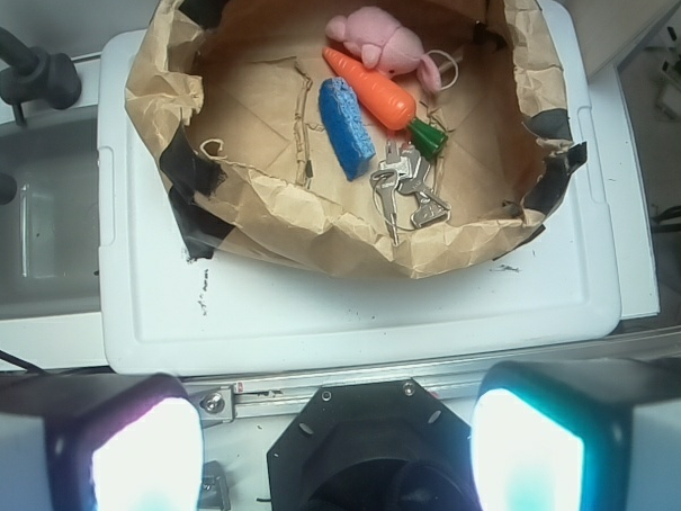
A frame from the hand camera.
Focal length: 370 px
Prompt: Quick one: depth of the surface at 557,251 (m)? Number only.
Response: 0.348

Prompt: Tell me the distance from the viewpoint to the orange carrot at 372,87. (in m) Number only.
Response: 0.294

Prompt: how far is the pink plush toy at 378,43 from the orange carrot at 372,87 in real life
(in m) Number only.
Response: 0.032

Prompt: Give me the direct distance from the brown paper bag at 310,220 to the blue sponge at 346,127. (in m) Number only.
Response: 0.111

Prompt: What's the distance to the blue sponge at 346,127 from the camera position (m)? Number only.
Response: 0.287

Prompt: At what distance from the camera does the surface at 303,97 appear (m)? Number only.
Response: 0.312

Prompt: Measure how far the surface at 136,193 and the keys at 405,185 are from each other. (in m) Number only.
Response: 0.247

